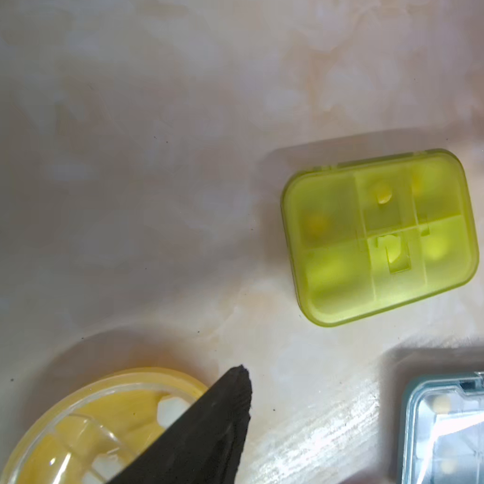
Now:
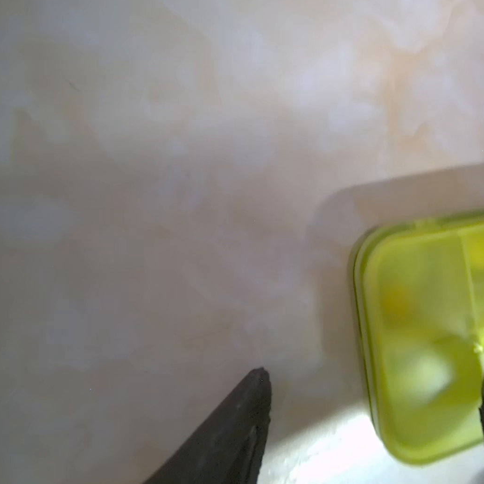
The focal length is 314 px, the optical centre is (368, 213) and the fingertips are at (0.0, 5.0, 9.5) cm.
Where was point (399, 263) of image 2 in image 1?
[310, 195]
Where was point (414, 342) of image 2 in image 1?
[320, 244]
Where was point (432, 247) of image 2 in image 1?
[333, 183]
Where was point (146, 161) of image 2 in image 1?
[139, 133]
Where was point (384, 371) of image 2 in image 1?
[304, 263]
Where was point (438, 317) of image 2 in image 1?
[340, 230]
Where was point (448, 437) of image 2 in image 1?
[351, 309]
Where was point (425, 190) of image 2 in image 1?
[339, 150]
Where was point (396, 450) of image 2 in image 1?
[314, 317]
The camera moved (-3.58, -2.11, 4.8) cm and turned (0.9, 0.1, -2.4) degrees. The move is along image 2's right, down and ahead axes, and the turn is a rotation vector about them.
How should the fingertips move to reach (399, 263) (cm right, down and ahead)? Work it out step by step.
Match in image 1: (310, 195)
Lens distortion: small
Corrected for the turn = (310, 195) rotated by (-0.9, -0.1, 2.4) degrees = (310, 198)
Disparity in x = 310 - 399 = -89 px
Pixels from centre = 310 - 368 = -58 px
Depth = (focal length * move right - pixels from centre * move ahead) / disparity = (314 * (-3.58) - (-58) * 4.8) / (-89) = (-1124.12 - (-278.4)) / (-89) = -845.72 / (-89) = 9.5 cm
Right of the camera = (x - centre x) * depth / focal length = (399 - 368) * 9.5 / 314 = 0.9 cm
Down from the camera = (y - centre y) * depth / focal length = (263 - 213) * 9.5 / 314 = 1.5 cm
Offset = (right, down, depth) - fingertips = (0.9, 1.5, 9.5) - (0.0, 5.0, 9.5) = (0.9, -3.5, 0.0) cm
Between the fingers? no
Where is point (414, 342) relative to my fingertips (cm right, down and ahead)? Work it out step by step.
Match in image 1: (320, 244)
Lens distortion: small
Corrected for the turn = (320, 244) rotated by (-0.9, -0.1, 2.4) degrees = (318, 247)
Disparity in x = 318 - 414 = -96 px
Pixels from centre = 318 - 368 = -50 px
Depth = (focal length * move right - pixels from centre * move ahead) / disparity = (314 * (-3.58) - (-50) * 4.8) / (-96) = (-1124.12 - (-240)) / (-96) = -884.12 / (-96) = 9.2 cm
Right of the camera ~ 1.3 cm
Down from the camera ~ 3.5 cm
Offset = (right, down, depth) - fingertips = (1.3, 3.5, 9.2) - (0.0, 5.0, 9.5) = (1.3, -1.5, -0.3) cm
Between the fingers? maybe
